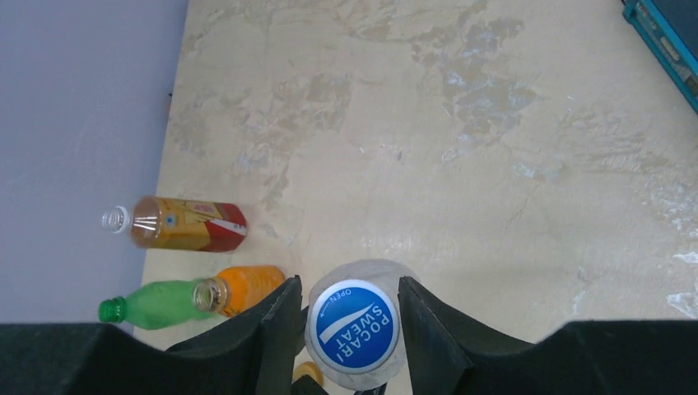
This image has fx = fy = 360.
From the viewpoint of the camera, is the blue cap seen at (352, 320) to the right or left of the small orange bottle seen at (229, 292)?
Right.

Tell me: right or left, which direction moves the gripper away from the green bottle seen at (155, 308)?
Right.

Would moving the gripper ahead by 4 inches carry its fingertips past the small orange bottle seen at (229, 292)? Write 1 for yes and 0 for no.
0

